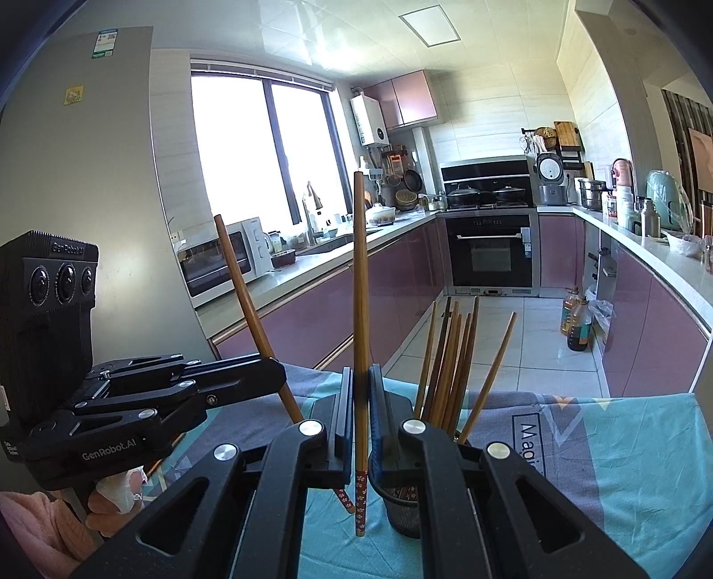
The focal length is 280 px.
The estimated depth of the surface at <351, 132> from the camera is 6.7 feet.
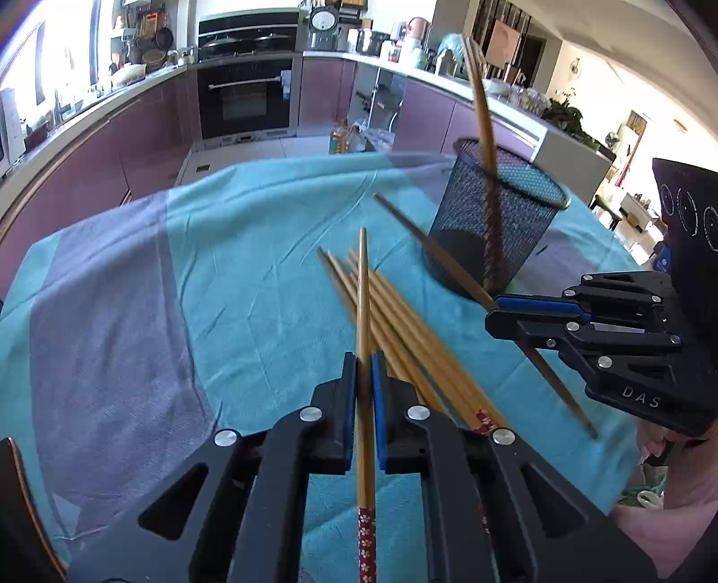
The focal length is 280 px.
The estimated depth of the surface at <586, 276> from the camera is 0.4 feet.
